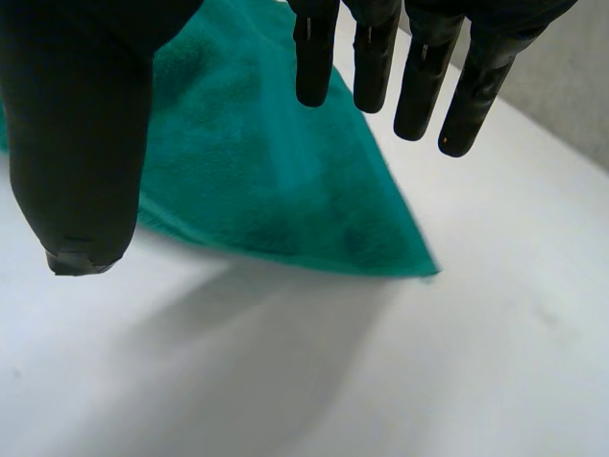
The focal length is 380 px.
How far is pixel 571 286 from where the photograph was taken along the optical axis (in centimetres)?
30.6

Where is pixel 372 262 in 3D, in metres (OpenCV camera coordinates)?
(0.043, 0.022, 0.244)

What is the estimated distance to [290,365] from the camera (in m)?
0.18

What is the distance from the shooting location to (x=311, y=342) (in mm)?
194

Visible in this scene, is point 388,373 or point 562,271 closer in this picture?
point 388,373

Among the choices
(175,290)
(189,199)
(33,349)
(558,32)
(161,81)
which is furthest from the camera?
(558,32)

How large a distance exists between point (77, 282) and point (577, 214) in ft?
1.50

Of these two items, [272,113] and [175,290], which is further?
[272,113]

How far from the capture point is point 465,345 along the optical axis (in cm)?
22.8

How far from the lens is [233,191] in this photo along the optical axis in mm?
241

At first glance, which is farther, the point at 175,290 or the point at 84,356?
the point at 175,290

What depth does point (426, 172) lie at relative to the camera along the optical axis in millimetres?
342

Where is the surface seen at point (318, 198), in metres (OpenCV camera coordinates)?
(0.010, -0.021, 0.265)

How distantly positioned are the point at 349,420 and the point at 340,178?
169 mm

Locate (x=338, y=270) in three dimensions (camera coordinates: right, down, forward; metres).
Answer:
(0.021, 0.025, 0.230)

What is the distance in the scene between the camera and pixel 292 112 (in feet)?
1.02

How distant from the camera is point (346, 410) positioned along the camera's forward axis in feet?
0.58

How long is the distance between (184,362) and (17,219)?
10.5cm

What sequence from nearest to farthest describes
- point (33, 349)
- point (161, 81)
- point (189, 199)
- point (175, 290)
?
1. point (33, 349)
2. point (175, 290)
3. point (189, 199)
4. point (161, 81)

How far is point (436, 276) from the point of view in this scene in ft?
0.84

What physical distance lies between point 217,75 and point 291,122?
70mm

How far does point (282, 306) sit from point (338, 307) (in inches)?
1.30

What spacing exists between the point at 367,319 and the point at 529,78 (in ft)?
1.68
